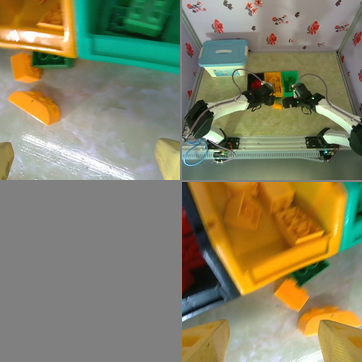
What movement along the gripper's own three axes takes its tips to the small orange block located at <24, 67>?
Left by 71 millimetres; up by 22 millimetres; forward by 104 millimetres.
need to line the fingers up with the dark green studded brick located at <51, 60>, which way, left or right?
Left.
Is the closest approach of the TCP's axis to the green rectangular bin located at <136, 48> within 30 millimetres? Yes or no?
No.
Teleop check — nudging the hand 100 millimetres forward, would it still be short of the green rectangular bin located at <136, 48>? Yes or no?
No.
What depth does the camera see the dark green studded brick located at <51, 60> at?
Roughly 182 millimetres.
